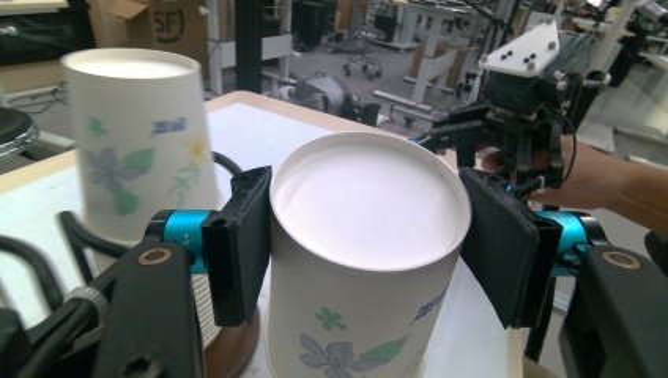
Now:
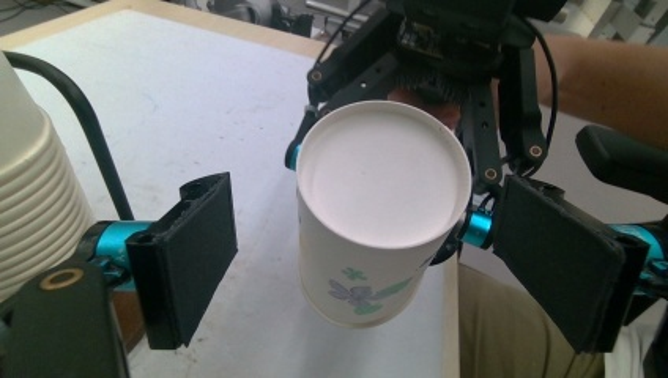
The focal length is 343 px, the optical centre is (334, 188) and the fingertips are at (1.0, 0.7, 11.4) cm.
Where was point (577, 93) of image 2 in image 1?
[648, 204]
